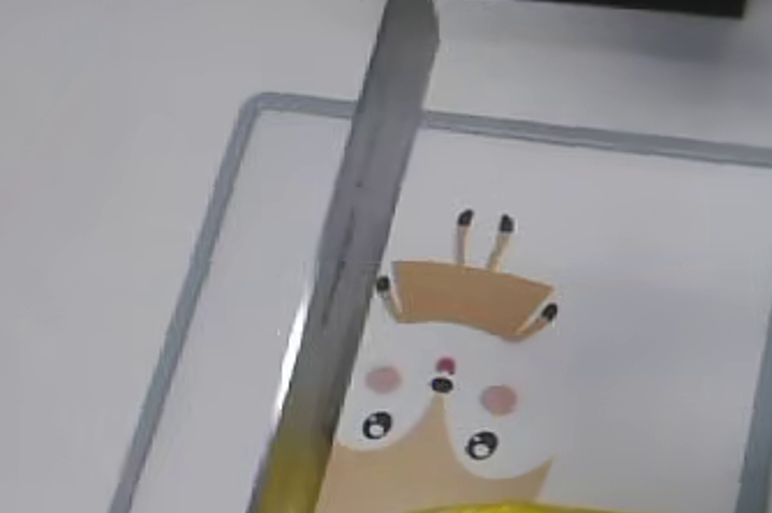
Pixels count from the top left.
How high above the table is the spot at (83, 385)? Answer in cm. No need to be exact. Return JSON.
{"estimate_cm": 0}
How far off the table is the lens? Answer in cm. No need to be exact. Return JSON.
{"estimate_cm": 38}
